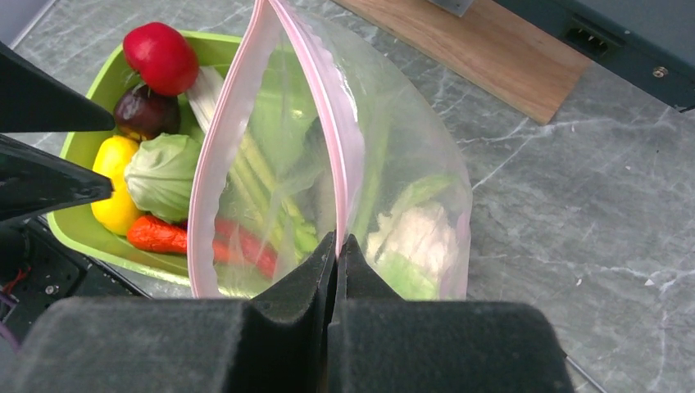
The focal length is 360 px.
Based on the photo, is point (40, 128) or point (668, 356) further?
point (668, 356)

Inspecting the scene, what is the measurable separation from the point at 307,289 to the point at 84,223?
44.2 centimetres

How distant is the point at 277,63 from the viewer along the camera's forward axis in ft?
0.50

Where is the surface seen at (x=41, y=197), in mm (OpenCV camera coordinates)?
(-168, 2, 189)

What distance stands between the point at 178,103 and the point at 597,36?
45.3 centimetres

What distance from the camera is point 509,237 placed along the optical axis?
0.41m

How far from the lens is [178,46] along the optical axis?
0.39m

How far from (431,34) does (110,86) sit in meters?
0.41

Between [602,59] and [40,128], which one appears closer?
[602,59]

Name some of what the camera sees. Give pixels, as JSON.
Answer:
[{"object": "cauliflower", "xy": [415, 238]}, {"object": "zip-top bag", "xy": [426, 155]}]

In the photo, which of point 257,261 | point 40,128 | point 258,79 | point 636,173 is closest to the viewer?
point 258,79

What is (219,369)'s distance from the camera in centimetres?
2.9

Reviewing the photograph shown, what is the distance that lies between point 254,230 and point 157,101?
0.34 metres

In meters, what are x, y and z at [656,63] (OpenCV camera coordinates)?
(0.160, -0.070, 0.186)

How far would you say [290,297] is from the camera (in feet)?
0.26

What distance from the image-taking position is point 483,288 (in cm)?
40.3

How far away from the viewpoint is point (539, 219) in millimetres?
417

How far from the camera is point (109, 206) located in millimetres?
411
